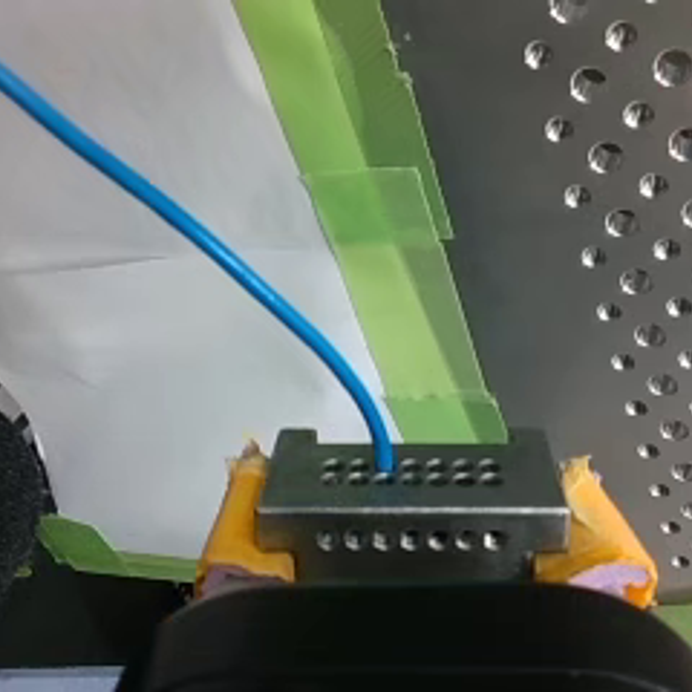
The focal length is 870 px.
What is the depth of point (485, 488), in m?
0.11
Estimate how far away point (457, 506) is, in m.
0.11
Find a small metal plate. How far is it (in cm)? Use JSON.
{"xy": [448, 520], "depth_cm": 11.0}
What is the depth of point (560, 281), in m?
0.26
